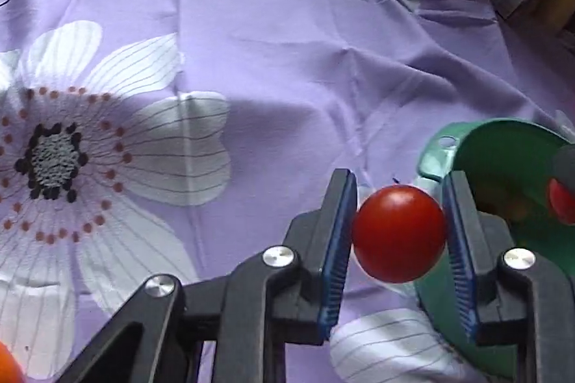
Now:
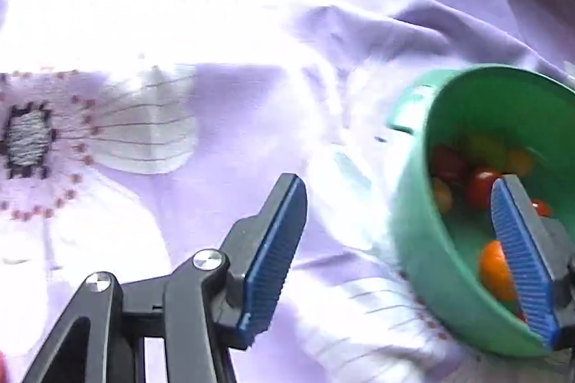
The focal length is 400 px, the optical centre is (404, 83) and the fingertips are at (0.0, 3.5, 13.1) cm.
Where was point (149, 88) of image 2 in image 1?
[183, 121]
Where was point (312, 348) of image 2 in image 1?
[344, 371]
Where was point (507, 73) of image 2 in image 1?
[512, 125]
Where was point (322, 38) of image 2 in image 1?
[343, 81]
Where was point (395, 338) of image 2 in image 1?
[420, 362]
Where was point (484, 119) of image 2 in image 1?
[489, 166]
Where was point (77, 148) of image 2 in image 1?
[107, 174]
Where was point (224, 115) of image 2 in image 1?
[256, 151]
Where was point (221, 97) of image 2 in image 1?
[252, 134]
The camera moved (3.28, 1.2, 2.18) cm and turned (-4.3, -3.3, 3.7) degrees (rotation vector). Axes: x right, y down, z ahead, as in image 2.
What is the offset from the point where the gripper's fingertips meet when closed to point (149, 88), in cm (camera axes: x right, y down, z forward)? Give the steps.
Same point in image 1: (183, 121)
Lens distortion: too large to triangulate
Depth by eye ≈ 20.8 cm
Right of the camera ≈ -15.5 cm
Down from the camera ≈ 0.3 cm
From the fingertips = (right, down, depth) − fingertips = (-15.5, 0.3, 20.8) − (0.0, 3.5, 13.1) = (-15.5, -3.2, 7.7) cm
Between the fingers? no
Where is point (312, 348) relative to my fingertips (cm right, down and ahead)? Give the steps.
Same point in image 1: (344, 371)
Lens distortion: too large to triangulate
Depth by eye ≈ 15.7 cm
Right of the camera ≈ -4.4 cm
Down from the camera ≈ 12.7 cm
From the fingertips = (right, down, depth) − fingertips = (-4.4, 12.7, 15.7) − (0.0, 3.5, 13.1) = (-4.4, 9.2, 2.6) cm
Between the fingers? no
